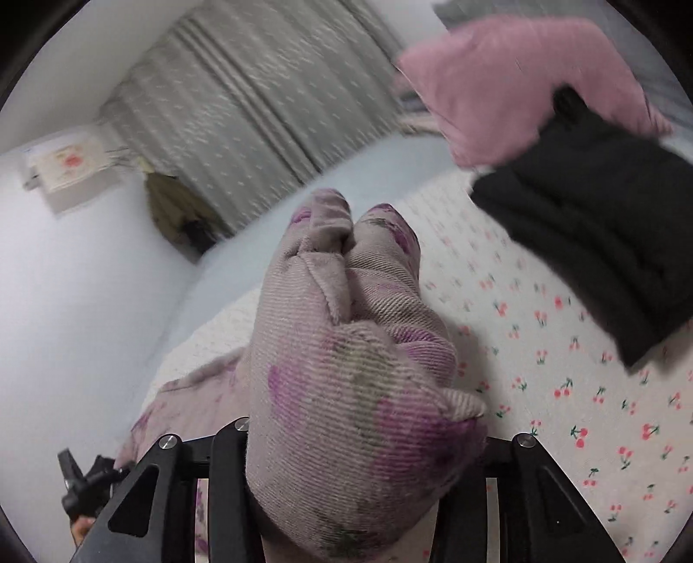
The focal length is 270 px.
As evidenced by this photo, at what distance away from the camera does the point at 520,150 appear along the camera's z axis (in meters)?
0.359

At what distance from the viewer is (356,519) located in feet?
0.151

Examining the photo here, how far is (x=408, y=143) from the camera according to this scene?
91.5cm

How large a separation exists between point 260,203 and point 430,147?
6.050 feet

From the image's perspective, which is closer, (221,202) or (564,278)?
(564,278)

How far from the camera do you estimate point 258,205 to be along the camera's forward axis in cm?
219.9

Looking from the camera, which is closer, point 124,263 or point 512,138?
point 512,138

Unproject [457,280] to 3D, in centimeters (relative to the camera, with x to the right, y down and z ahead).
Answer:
(13.1, -2.8, 30.0)

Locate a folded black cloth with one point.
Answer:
[598,225]

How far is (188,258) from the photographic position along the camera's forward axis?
2.170 m

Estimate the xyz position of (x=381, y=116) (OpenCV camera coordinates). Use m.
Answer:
(0.281, -1.578, 1.837)

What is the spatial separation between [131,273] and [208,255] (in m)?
0.744

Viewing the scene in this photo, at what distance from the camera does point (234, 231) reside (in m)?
2.312

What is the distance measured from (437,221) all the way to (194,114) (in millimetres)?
2418

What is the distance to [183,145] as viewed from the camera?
68.54 inches

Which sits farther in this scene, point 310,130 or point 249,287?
point 310,130

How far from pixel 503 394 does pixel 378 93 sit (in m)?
2.389

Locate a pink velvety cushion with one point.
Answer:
[520,78]

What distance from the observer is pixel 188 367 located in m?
0.579
